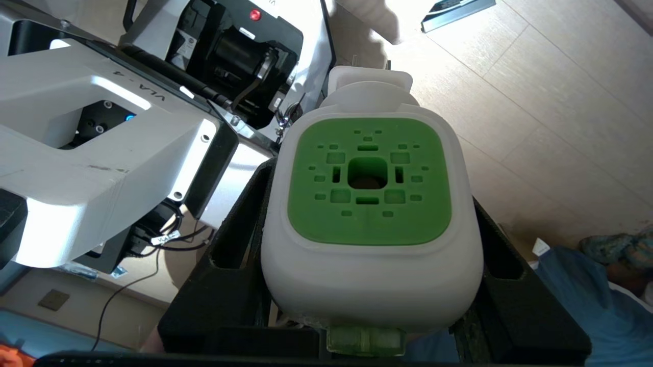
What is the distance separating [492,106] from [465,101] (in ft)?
0.315

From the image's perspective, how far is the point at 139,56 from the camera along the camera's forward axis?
458 millimetres

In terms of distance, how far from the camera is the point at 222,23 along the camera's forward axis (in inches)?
33.45

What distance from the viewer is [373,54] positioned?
1068 mm

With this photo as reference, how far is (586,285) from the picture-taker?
950 mm

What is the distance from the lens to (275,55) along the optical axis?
2.956 feet

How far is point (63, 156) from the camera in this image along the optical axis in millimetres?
221

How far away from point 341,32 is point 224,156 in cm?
78.4

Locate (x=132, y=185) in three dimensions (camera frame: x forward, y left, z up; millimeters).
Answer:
(264, 158, 0)

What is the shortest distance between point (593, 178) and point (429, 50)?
0.849 metres

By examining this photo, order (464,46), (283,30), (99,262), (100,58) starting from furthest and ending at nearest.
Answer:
(464,46), (283,30), (99,262), (100,58)

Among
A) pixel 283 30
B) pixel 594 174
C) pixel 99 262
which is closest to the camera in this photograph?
pixel 99 262

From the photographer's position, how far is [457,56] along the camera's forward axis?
3.469ft

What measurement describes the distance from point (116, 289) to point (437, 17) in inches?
83.82

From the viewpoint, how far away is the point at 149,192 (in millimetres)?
320

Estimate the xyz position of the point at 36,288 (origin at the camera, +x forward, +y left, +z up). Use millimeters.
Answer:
(1702, 1523, -542)

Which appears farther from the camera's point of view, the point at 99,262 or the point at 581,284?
the point at 581,284

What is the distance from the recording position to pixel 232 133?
0.410m

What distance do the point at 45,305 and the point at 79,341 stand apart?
291 mm

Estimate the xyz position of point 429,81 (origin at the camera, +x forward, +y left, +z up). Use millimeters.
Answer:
(1106, -341, 348)

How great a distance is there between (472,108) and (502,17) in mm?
291

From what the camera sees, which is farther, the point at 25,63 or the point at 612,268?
the point at 612,268

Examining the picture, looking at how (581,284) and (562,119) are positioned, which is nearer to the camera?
(581,284)
